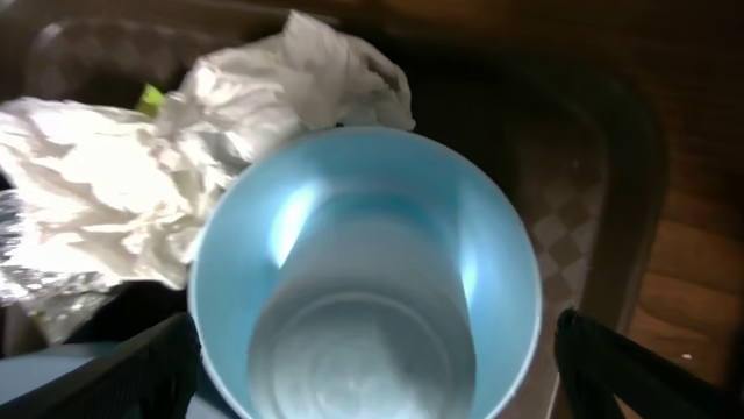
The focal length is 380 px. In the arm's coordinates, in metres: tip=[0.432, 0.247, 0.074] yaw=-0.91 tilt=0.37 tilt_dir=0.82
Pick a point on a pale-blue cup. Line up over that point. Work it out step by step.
Pale-blue cup: at (362, 314)
Spot straight below the gripper: (367, 346)
Offset right in the picture: about -0.001 m
Offset up in the picture: about 0.012 m
Picture right, in the arm's axes = (cos(yaw), sin(yaw)) = (cos(-0.91), sin(-0.91)) = (0.614, -0.790)
Picture up, in the arm's axes = (-sin(yaw), cos(yaw)) = (0.790, 0.614)
Move = offset right * picture right + offset up * picture up = -0.001 * (0.614, -0.790) + 0.012 * (0.790, 0.614) = (0.009, 0.008) m
Goal = tip + move = (0.432, 0.247) + (0.009, 0.008) = (0.441, 0.255) m
Length of the move = sqrt(0.009^2 + 0.008^2) = 0.012 m
Lined up before moving (within 0.02 m)? 0.012 < 0.02, so yes
